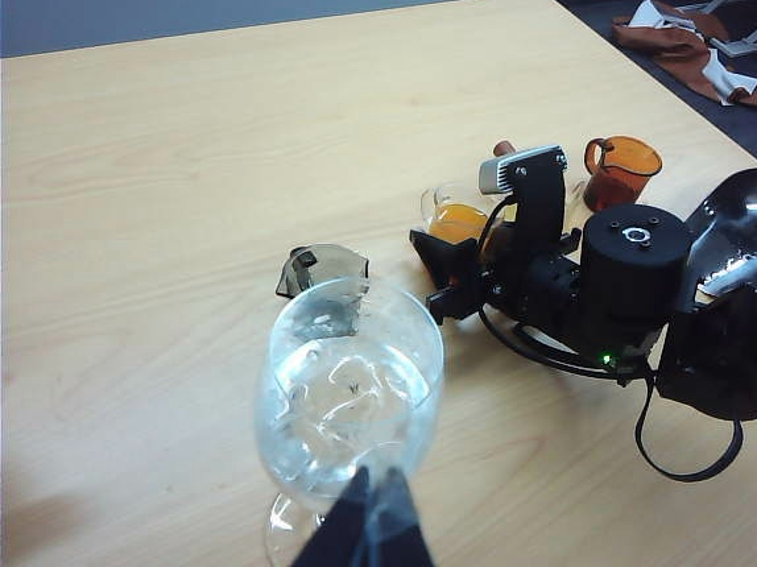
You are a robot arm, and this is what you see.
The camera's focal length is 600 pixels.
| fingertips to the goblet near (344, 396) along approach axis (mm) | 112 |
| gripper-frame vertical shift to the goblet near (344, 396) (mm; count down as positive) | 83 |
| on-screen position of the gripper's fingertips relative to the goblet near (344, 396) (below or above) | below |
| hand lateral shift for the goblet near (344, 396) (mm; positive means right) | -26 |
